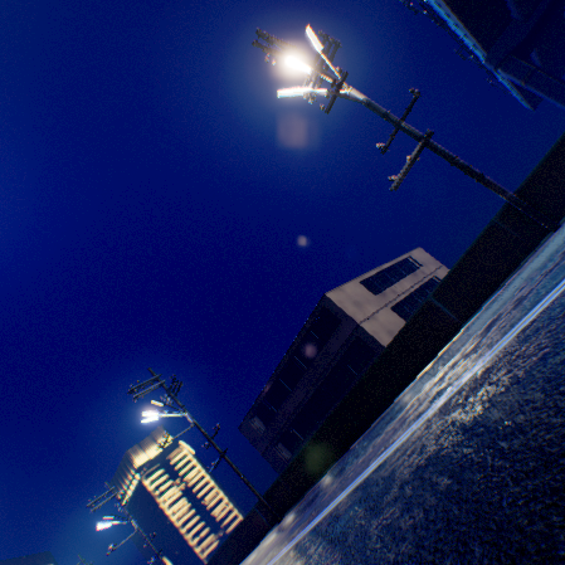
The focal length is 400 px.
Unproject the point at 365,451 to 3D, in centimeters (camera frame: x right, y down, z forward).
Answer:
(168, 334, 783)

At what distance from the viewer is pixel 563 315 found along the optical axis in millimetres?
2603

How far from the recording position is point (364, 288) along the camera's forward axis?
29261mm

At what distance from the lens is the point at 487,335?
5255 mm

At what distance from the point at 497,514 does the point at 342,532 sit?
2524 mm

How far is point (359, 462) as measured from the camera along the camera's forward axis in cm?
714

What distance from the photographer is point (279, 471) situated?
3310 centimetres

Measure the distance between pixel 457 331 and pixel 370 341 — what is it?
1389cm

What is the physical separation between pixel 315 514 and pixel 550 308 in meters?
5.53

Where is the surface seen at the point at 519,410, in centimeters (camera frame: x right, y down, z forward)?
(118, 64, 192)

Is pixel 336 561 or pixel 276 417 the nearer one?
pixel 336 561

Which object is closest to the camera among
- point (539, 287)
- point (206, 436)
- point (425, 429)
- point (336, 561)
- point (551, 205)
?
point (336, 561)

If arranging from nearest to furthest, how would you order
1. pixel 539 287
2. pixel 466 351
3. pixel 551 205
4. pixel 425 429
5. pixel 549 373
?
pixel 549 373 < pixel 425 429 < pixel 539 287 < pixel 466 351 < pixel 551 205

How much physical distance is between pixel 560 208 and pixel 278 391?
2585 cm

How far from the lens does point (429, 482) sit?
231 cm

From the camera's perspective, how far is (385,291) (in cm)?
3042

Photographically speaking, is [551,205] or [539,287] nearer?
[539,287]

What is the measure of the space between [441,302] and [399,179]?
3816mm

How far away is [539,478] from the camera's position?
49.6 inches

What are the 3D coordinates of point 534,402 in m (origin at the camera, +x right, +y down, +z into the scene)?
(1.20, 0.57, 1.83)

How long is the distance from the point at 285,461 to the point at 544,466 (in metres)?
34.1

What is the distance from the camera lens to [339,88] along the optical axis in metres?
9.97

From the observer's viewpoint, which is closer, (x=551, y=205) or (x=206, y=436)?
(x=551, y=205)
